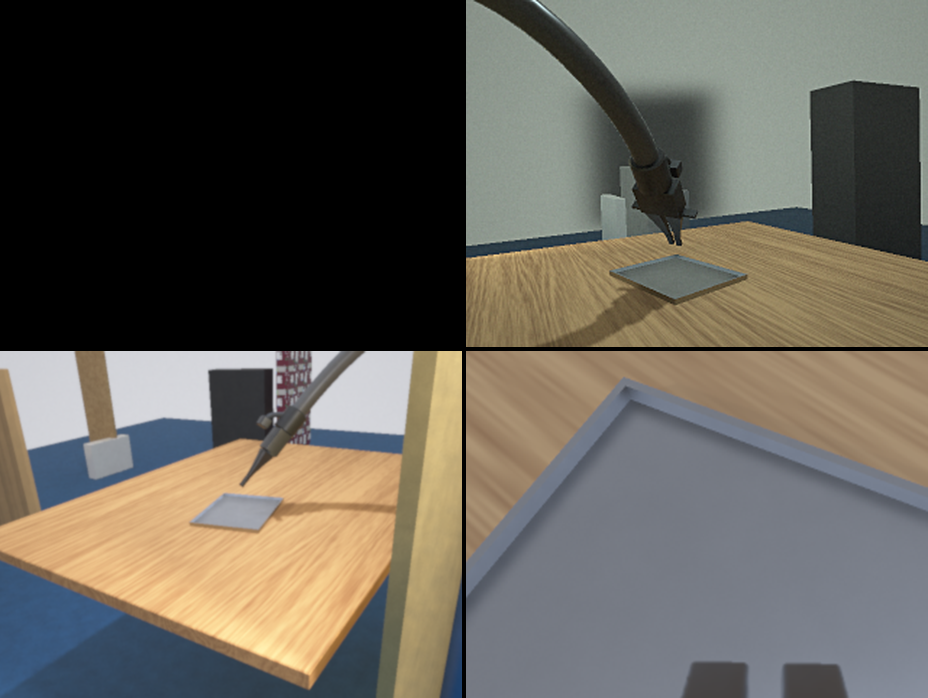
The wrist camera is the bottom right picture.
Estimate the distance from the camera to the tray located at (768, 572). Report lengths in cm.
24.8 centimeters
Looking at this photo, what's the depth of the surface at (572, 606)? Report lengths in cm.
25.6 centimeters
How much is the distance from the tray located at (768, 572) to the surface at (917, 437)? Report lengths in cm.
7.0 centimeters
Estimate the real-world distance between the surface at (572, 606) and the surface at (743, 471). Report lengths in cm.
6.9 centimeters
